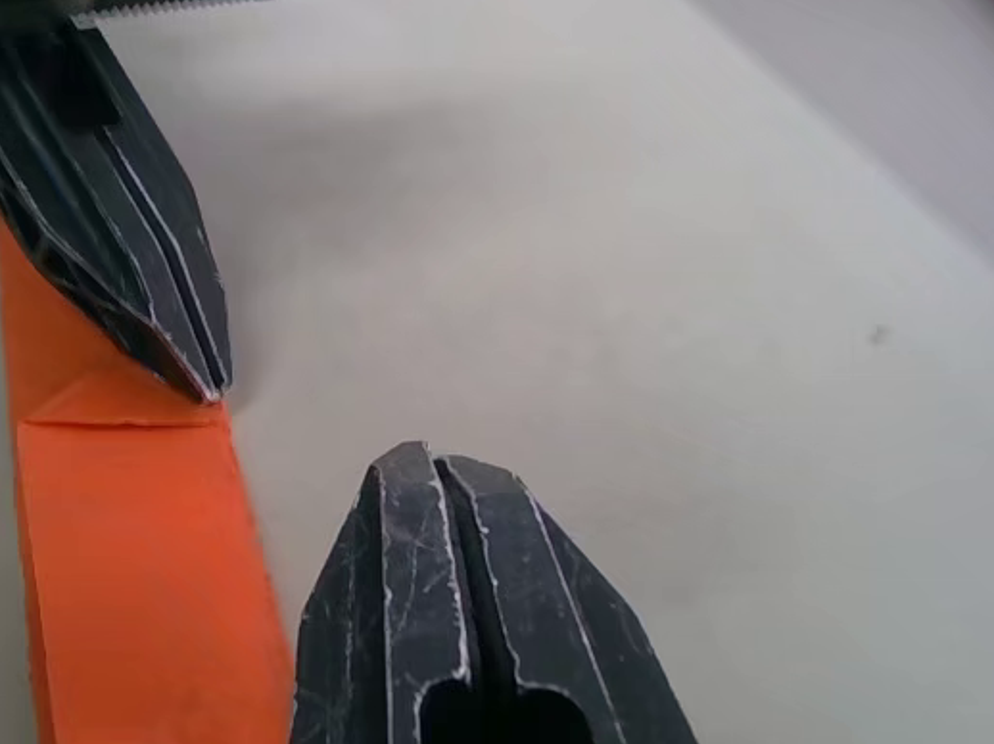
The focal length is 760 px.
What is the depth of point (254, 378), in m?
0.150
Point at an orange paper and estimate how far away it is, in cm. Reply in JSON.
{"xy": [158, 649], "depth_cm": 10.9}
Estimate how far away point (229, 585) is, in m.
0.120
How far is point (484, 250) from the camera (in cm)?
18.1
